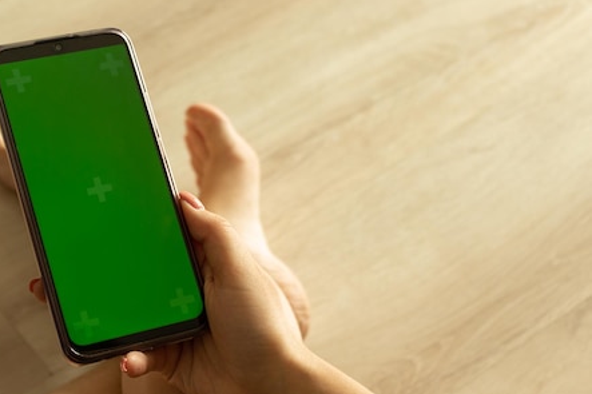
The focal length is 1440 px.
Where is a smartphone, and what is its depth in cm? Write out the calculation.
Position in the image: (95, 192)
Edges: (50, 38), (143, 347)
Span in the image = sqrt((143 - 50)**2 + (347 - 38)**2) = 323 px
True span ~ 15.6 cm
Depth = focal length * true span / span in the image = 1440 * 15.6 / 323 = 69.5 cm
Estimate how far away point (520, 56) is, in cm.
90.2
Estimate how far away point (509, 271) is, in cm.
82.7
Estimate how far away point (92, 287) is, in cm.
68.2
